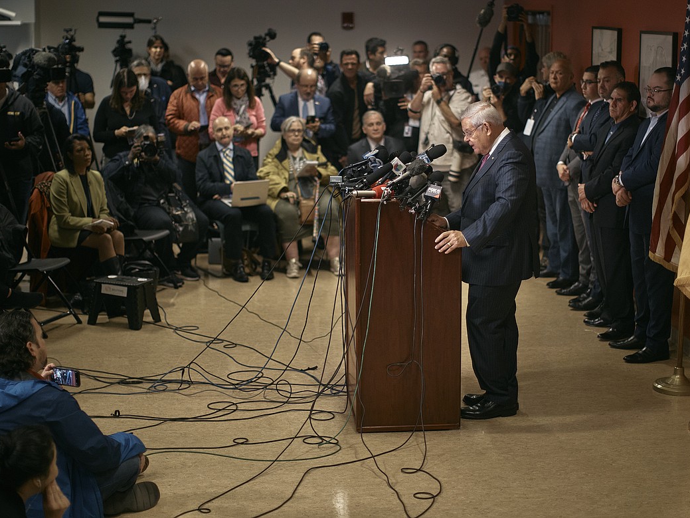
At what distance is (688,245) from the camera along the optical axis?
4134 mm

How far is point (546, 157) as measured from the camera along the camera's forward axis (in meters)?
6.81

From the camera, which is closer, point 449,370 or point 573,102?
point 449,370

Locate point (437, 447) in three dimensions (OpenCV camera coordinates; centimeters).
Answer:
(40, 83, 390)

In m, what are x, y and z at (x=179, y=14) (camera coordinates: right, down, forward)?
(-1.98, -2.92, 10.62)

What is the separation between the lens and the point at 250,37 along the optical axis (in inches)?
422

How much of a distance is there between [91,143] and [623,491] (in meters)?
4.69

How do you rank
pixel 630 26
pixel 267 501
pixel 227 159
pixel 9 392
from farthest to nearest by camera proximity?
pixel 227 159 > pixel 630 26 > pixel 267 501 > pixel 9 392

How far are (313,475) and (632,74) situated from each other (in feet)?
13.4

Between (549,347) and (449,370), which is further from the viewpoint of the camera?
(549,347)

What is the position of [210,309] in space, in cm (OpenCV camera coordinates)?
(-98, 37, 649)

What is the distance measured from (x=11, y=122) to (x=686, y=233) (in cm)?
486

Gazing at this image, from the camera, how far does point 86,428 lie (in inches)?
116

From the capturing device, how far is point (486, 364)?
13.8ft

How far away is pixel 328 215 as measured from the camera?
7.66 meters

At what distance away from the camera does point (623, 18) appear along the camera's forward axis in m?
6.55

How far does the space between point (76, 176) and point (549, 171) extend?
11.6 ft

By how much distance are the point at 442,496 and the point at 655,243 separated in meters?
2.09

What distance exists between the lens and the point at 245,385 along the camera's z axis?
4.79 metres

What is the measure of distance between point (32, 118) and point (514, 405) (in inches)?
172

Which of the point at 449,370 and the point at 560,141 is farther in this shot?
the point at 560,141

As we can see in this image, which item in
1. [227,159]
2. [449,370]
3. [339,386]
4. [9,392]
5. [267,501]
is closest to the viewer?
[9,392]

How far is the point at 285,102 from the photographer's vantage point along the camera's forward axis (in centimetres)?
818
